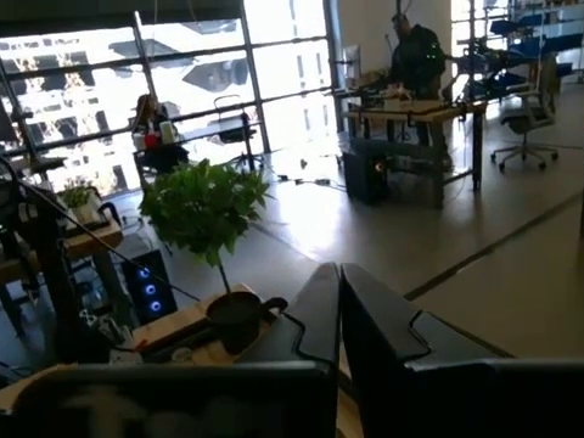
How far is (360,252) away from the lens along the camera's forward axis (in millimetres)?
2904

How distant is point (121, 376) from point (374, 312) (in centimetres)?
5.2

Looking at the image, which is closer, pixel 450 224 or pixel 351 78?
pixel 450 224

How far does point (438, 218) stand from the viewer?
321.1 centimetres

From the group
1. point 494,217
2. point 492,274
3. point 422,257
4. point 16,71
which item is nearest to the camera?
point 492,274

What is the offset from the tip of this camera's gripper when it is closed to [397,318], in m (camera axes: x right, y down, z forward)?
(0.005, 0.000, -0.036)

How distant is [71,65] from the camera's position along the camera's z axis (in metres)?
4.024

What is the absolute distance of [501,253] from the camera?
2.590 meters

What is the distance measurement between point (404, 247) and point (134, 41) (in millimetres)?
3557

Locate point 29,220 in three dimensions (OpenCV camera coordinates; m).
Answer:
(-0.454, 0.003, 0.698)

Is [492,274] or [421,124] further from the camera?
[421,124]

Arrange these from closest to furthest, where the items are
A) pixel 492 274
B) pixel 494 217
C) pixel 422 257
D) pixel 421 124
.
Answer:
pixel 492 274, pixel 422 257, pixel 494 217, pixel 421 124

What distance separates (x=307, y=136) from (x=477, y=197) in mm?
2684

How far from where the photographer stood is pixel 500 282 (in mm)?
2301

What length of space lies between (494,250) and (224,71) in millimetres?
3648

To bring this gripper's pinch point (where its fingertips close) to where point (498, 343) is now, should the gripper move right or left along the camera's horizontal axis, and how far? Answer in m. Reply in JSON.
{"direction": "right", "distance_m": 0.983}

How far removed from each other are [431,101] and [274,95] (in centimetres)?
230.7

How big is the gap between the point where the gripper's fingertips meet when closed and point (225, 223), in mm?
599

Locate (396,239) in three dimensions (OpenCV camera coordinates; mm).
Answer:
(801, 153, 3018)

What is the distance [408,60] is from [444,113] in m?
0.705

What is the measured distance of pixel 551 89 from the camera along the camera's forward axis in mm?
4329

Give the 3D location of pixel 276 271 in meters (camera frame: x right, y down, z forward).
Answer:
(-0.105, 0.376, 2.838)

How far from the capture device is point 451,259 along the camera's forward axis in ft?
8.543

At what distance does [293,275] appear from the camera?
276.2 centimetres

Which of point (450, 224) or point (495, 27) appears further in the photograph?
point (495, 27)

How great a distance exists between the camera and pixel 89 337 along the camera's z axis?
0.771 meters

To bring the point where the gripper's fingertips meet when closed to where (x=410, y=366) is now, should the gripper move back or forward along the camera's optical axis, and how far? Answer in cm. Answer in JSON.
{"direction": "back", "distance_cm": 5.1}
